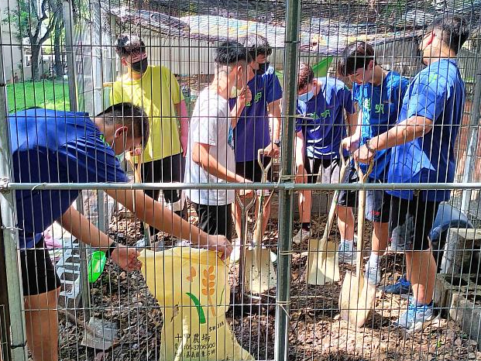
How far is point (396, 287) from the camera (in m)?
3.518
